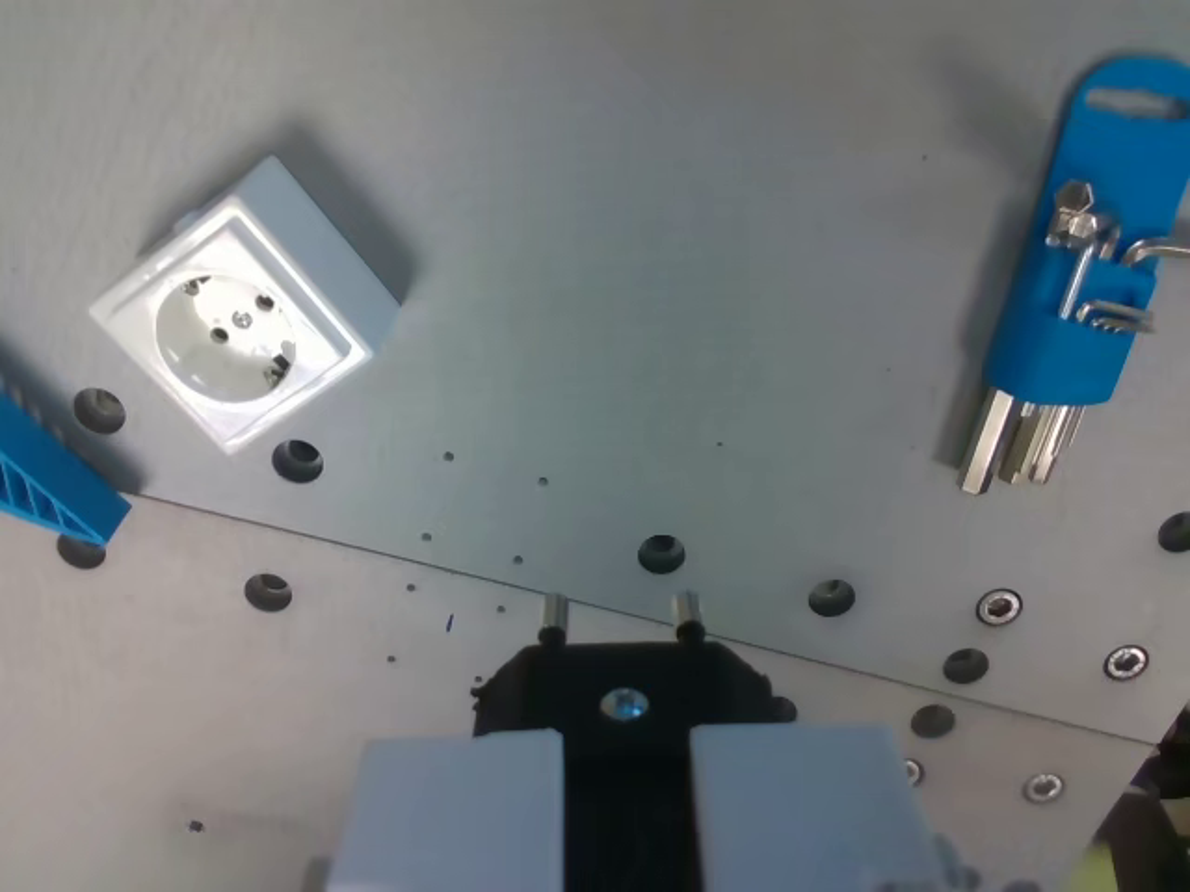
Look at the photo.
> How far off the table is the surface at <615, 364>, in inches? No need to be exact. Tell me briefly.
Its height is 0 inches.
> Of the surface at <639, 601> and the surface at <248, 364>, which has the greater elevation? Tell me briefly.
It's the surface at <248, 364>.
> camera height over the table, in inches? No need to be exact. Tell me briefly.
The camera is at 14 inches.
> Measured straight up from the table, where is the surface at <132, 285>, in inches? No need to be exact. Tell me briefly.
It's 2 inches up.
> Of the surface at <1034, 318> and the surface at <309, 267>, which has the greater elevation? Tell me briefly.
The surface at <309, 267> is higher.
